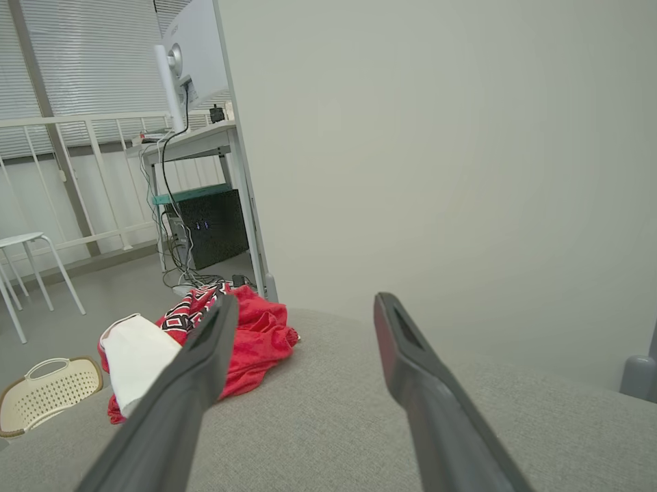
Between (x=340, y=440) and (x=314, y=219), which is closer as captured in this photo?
(x=340, y=440)

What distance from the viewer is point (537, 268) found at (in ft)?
2.051

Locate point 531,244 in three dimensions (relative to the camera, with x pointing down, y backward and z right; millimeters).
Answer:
(-3, -620, 353)

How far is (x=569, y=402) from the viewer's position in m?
0.335

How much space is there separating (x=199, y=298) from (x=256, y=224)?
27.34 inches

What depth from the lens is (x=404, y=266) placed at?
2.633 ft

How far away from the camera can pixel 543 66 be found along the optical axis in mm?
540

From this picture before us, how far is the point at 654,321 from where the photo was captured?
1.763 ft

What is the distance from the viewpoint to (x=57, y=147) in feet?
6.894

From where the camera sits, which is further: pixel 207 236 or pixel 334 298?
pixel 207 236

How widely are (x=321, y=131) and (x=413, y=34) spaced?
289 millimetres

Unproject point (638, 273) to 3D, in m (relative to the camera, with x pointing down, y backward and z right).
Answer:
(0.042, -0.535, 0.466)

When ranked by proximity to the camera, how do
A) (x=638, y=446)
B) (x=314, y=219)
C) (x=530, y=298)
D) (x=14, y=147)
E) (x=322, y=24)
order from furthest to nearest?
1. (x=14, y=147)
2. (x=314, y=219)
3. (x=322, y=24)
4. (x=530, y=298)
5. (x=638, y=446)

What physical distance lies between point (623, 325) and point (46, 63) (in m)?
3.016

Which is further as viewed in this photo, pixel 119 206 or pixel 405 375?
pixel 119 206

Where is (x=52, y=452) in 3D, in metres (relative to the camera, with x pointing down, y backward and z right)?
(0.210, -0.308, -0.280)

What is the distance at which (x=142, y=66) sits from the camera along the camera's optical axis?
2255 mm

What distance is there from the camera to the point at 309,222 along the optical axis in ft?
3.146

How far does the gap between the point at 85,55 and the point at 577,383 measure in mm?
2956

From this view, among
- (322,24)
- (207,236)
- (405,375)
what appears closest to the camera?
(405,375)

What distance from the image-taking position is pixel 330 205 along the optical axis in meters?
0.895

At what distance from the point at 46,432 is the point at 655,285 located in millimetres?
834

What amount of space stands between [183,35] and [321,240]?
0.890 meters
